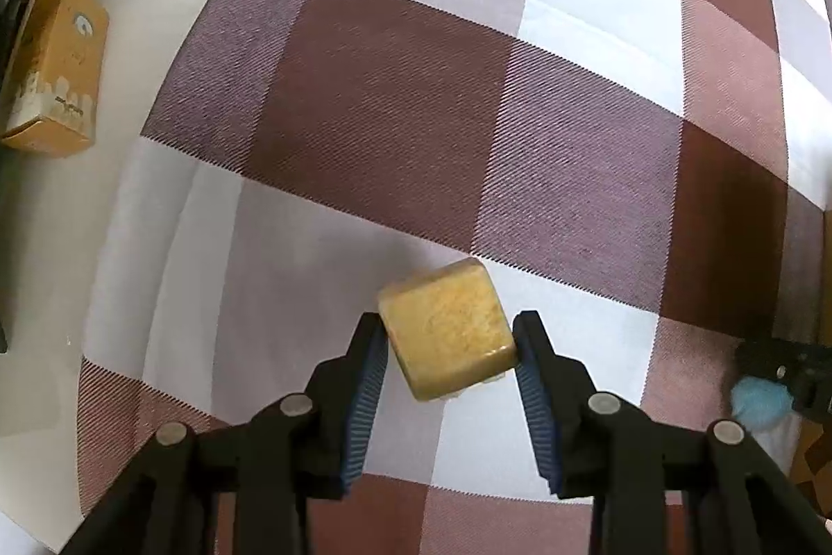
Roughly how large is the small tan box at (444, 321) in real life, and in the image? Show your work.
Actual span ≈ 3.2 cm
Endpoints: (427, 274), (468, 385)
Span in pixels = √((468 − 427)² + (385 − 274)²) = 118 px
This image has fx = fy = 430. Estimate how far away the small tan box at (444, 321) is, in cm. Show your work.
Distance from the camera = focal length × actual span ÷ span in pixels = 430 × 3.2 ÷ 118 = 11.7 cm
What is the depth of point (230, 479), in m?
0.064
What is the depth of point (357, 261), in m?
0.180
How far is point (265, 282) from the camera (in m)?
0.172
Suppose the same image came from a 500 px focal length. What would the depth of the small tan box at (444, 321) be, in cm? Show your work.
Distance from the camera = focal length × actual span ÷ span in pixels = 500 × 3.2 ÷ 118 = 13.6 cm
